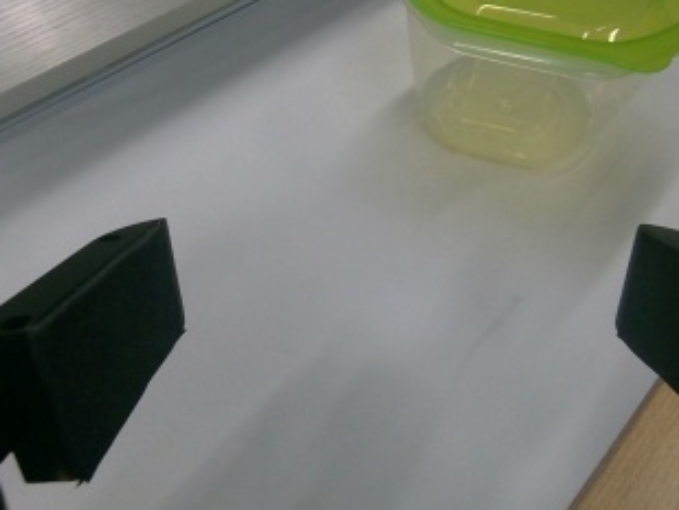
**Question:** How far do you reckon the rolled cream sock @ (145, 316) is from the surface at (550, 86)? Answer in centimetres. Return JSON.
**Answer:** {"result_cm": null}

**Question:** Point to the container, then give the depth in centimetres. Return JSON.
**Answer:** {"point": [561, 64], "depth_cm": 12.4}

